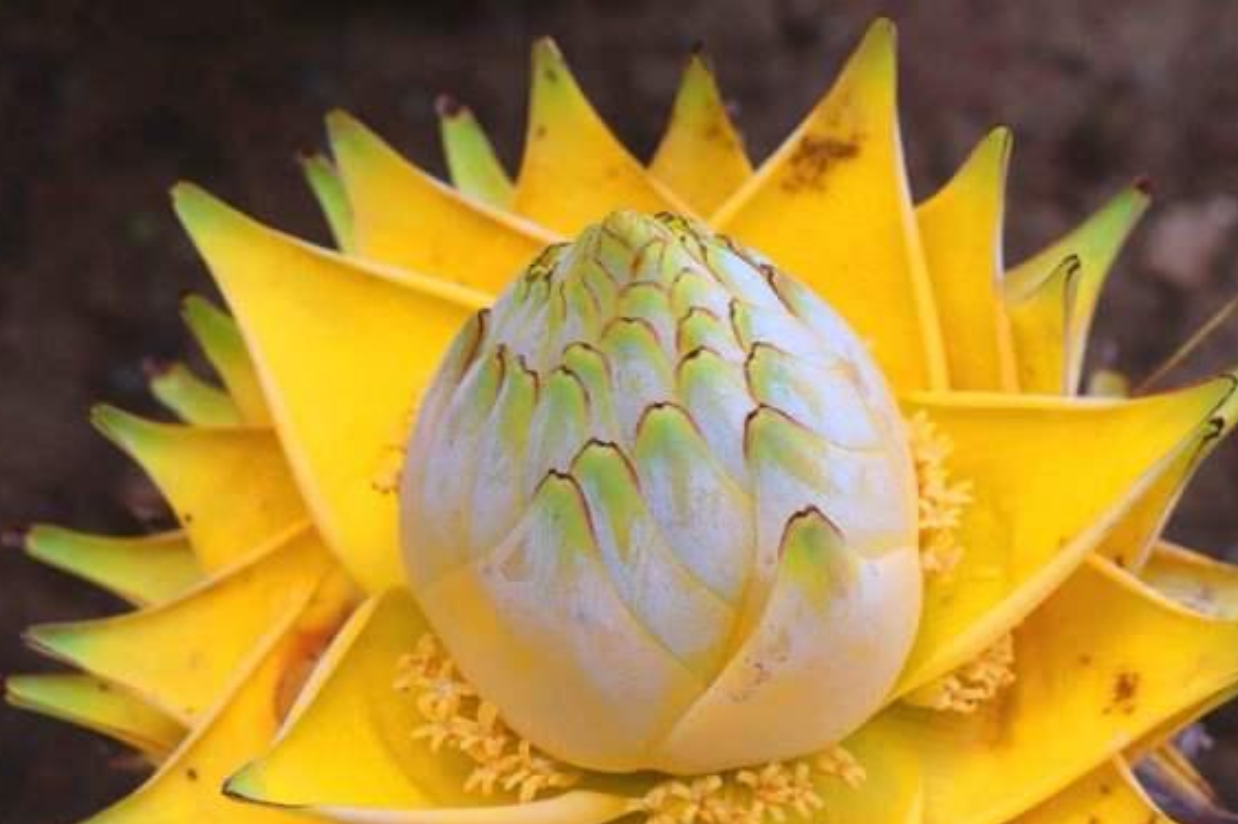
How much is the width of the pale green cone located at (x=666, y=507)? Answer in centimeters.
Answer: 7.4 cm.
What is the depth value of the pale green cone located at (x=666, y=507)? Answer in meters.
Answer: 0.437 m.
